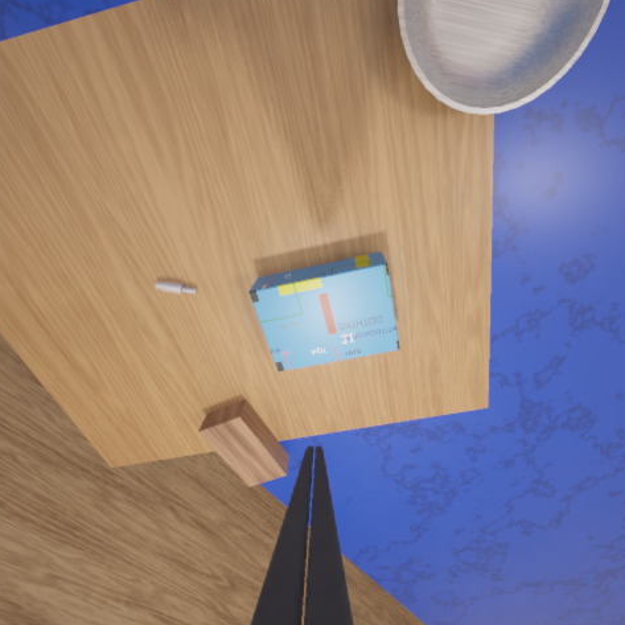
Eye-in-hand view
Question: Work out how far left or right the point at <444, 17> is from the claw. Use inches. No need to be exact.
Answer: It comes to 3 in to the right.

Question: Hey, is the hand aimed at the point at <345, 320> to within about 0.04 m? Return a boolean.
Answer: True

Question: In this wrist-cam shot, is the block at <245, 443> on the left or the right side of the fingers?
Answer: Confirmed: left.

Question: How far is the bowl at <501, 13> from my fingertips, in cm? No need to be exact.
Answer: It measures 26 cm.

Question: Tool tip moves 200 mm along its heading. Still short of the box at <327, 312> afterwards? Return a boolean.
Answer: False

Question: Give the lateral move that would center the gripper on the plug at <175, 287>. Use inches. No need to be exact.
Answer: Looks like 5 in to the left.

